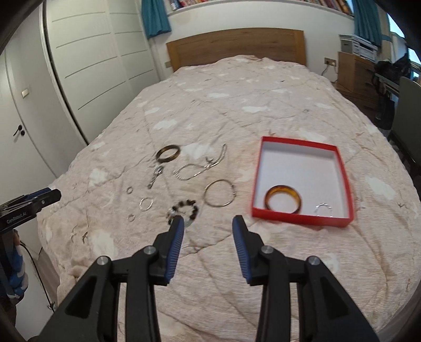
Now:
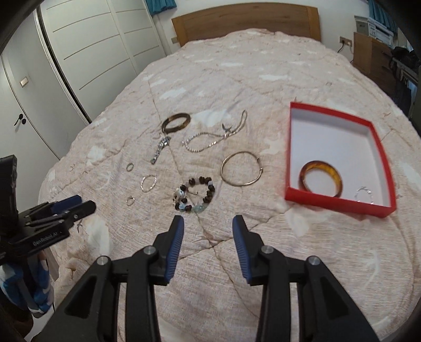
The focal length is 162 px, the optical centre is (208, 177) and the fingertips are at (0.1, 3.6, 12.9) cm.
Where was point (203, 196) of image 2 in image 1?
[190, 215]
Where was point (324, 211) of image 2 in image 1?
[283, 224]
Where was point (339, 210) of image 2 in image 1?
[297, 223]
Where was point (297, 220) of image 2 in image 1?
[261, 231]
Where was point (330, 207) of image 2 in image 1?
[289, 221]
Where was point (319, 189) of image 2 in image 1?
[281, 208]
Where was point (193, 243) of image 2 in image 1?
[182, 249]
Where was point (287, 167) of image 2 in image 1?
[254, 191]
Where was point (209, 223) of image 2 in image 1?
[194, 234]
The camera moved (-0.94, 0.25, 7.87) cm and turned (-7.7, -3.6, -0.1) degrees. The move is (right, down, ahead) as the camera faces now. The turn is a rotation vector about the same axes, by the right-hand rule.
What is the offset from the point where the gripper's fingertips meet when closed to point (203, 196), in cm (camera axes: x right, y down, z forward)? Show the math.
In image 1: (190, 215)
Lens distortion: small
Without the rotation = (190, 215) rotated by (7.7, 3.6, 0.1) degrees = (200, 192)
Disparity in y = 192 − 196 = -4 px, too small to triangulate
Estimated depth ≈ 24.1 cm
Right of the camera = (x − centre x) × depth / focal length = (203 − 208) × 24.1 / 162 = -0.7 cm
Down from the camera = (y − centre y) × depth / focal length = (196 − 177) × 24.1 / 162 = 2.8 cm
Offset = (right, down, depth) − fingertips = (-0.7, 2.8, 24.1) − (0.1, 3.6, 12.9) = (-0.8, -0.8, 11.2) cm
Is that point where the fingertips would close? no
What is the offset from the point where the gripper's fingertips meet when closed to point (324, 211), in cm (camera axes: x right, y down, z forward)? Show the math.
In image 1: (283, 224)
Lens distortion: too large to triangulate
Estimated depth ≈ 16.8 cm
Right of the camera ≈ 15.2 cm
Down from the camera ≈ 4.4 cm
Offset = (right, down, depth) − fingertips = (15.2, 4.4, 16.8) − (0.1, 3.6, 12.9) = (15.1, 0.8, 3.9) cm
Is that point where the fingertips would close? no
